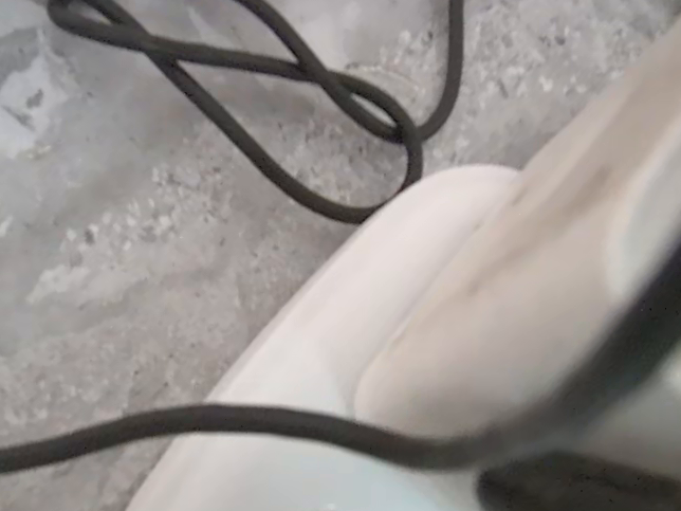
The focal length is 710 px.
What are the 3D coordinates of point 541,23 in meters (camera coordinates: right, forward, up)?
(0.042, 0.161, 0.044)

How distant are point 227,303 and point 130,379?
2.1cm

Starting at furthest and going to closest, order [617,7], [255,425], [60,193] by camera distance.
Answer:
[617,7] → [60,193] → [255,425]

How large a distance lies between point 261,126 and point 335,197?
0.059 feet

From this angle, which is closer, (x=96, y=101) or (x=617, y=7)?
(x=96, y=101)

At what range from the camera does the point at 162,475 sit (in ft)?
0.292

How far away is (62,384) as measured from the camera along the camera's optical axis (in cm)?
11.2

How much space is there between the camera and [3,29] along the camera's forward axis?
0.406ft

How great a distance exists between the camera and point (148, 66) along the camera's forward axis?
13.0cm

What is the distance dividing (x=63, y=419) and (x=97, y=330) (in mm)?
15

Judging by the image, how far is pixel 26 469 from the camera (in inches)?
4.23

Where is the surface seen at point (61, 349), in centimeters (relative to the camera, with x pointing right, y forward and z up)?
(-4.5, 11.4, -1.5)

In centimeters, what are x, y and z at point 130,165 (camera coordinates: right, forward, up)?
(-3.6, 12.5, 1.3)

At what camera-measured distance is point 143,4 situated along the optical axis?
5.22 inches

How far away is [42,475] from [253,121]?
6.8 cm

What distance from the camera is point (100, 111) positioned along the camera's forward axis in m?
0.125

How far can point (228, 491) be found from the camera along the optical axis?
0.087m

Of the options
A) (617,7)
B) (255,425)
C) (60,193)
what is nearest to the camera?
(255,425)

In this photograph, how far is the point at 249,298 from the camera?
12.6 cm

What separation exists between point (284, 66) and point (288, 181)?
2.1 cm

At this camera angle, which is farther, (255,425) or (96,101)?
(96,101)

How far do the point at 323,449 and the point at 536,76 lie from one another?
0.319 feet
